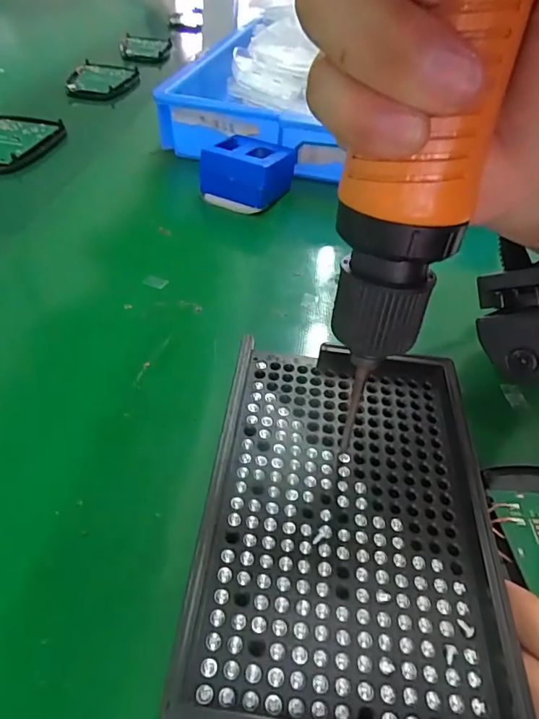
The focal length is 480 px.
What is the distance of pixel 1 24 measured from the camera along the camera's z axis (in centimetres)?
73.5

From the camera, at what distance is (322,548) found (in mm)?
151

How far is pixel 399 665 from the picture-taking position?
0.130 metres

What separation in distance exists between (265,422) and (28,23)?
0.886m

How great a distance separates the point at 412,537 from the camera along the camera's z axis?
0.513 feet

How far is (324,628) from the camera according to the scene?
135mm

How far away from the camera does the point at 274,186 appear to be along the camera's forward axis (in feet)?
1.066

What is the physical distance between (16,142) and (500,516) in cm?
41.9

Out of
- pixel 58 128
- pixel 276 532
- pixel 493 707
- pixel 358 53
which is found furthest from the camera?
pixel 58 128

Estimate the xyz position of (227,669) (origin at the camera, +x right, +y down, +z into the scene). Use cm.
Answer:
(-1.1, 8.2, 12.6)

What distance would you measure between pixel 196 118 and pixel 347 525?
316 mm

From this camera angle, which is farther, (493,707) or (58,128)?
(58,128)

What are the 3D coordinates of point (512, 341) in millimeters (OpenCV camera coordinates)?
(94, -7, 185)

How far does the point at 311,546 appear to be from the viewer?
151mm

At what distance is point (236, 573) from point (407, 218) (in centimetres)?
11.2

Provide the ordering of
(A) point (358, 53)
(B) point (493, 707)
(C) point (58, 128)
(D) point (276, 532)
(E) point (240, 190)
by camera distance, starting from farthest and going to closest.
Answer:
(C) point (58, 128) → (E) point (240, 190) → (D) point (276, 532) → (B) point (493, 707) → (A) point (358, 53)

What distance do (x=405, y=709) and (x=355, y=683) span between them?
0.045ft

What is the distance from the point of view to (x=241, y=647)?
130 mm

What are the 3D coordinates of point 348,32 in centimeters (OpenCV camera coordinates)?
(1.6, -6.6, 9.5)

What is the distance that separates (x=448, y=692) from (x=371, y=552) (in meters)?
0.040

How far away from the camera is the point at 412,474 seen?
0.569 ft

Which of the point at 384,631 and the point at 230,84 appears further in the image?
the point at 230,84

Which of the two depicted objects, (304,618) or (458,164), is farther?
(304,618)
